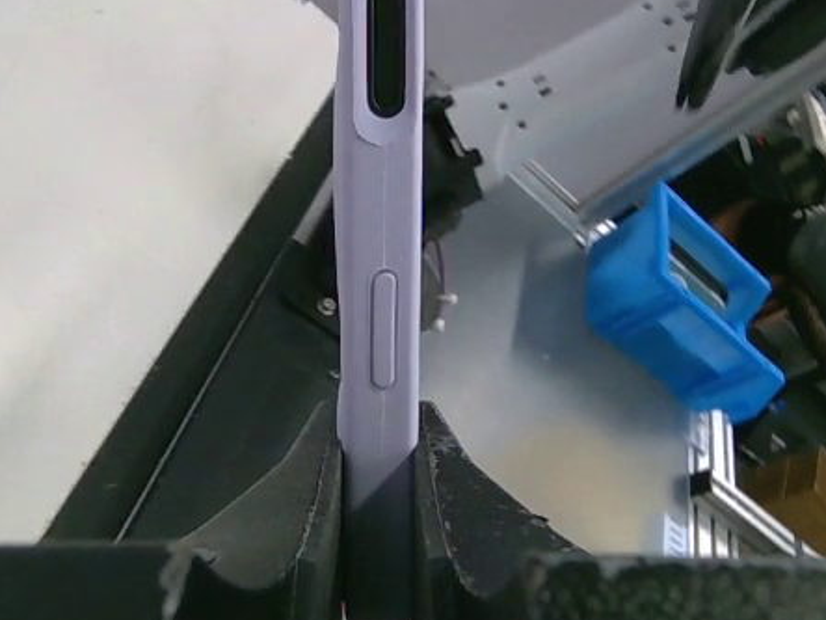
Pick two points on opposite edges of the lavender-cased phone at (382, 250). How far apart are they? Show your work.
Actual span: about 1.2 cm
Edge pixels: (337, 250), (419, 251)
Span in the image = sqrt((419 - 337)^2 + (251 - 250)^2) = 82 px
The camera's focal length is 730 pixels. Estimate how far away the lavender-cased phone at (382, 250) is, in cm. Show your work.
Distance = focal length * actual span / span in the image = 730 * 1.2 / 82 = 10.7 cm
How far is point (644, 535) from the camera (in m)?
0.711
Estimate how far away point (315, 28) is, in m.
0.735
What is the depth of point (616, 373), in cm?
80.2
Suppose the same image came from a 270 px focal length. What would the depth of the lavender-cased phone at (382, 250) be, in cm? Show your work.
Distance = focal length * actual span / span in the image = 270 * 1.2 / 82 = 4.0 cm
